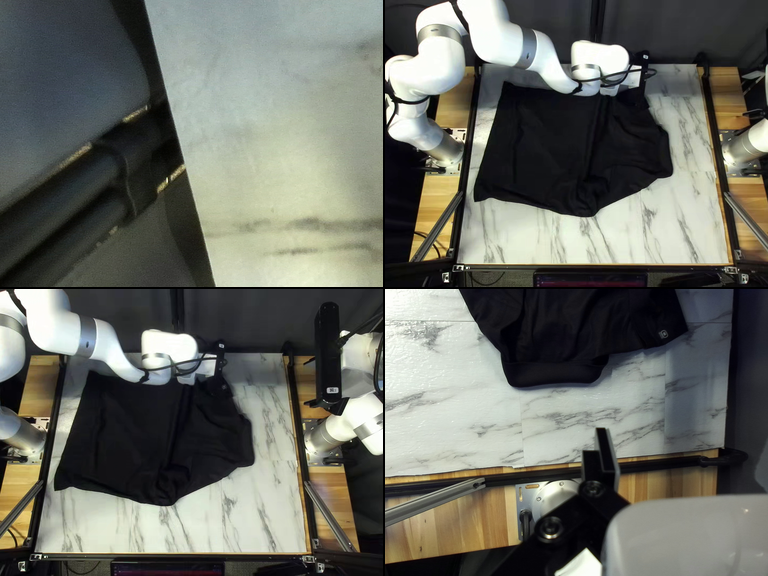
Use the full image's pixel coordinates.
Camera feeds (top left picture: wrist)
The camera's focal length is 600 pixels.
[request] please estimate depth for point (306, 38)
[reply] I'd estimate 250 millimeters.
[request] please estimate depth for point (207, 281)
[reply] I'd estimate 344 millimeters.
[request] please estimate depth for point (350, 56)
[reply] I'd estimate 244 millimeters.
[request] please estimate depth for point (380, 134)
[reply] I'd estimate 252 millimeters.
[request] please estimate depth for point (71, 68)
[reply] I'd estimate 273 millimeters.
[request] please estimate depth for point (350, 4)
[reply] I'd estimate 236 millimeters.
